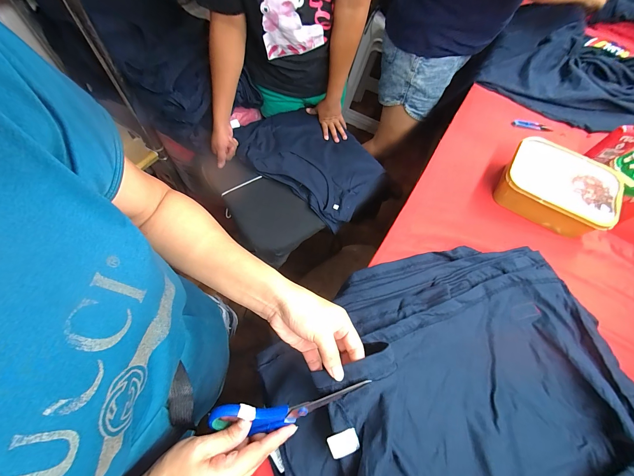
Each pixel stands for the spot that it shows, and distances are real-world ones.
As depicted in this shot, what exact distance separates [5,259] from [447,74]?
1.067m

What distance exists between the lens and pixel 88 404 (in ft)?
0.608

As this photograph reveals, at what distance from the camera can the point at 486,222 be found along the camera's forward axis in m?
0.551

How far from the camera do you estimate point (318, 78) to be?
2.599 ft

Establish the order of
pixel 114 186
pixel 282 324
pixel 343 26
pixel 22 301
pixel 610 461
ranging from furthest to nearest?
pixel 343 26, pixel 610 461, pixel 282 324, pixel 114 186, pixel 22 301

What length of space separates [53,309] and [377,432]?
0.311m

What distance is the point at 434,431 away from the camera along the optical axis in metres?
0.349

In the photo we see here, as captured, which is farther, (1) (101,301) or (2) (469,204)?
(2) (469,204)

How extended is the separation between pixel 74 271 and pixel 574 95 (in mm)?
1105

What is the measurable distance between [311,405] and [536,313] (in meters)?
0.384

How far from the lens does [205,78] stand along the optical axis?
0.698 m

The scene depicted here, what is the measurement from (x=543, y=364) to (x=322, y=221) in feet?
1.713

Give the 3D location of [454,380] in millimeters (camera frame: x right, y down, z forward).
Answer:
(191, 199, 371)

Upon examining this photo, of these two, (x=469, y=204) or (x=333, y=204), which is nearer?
(x=469, y=204)

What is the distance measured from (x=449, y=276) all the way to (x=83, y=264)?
19.12 inches

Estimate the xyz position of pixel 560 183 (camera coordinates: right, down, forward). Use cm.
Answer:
(47.0, -10.5, 51.5)

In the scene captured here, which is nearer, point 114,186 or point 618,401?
point 114,186

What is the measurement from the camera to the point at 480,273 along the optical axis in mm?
460

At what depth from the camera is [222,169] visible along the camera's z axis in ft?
2.527

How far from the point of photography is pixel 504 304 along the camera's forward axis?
429 mm

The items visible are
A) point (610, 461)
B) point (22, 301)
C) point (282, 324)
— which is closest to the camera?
point (22, 301)

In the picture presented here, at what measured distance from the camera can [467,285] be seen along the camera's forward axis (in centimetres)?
45.0

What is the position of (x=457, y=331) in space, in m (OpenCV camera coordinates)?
(0.208, 0.138, 0.395)
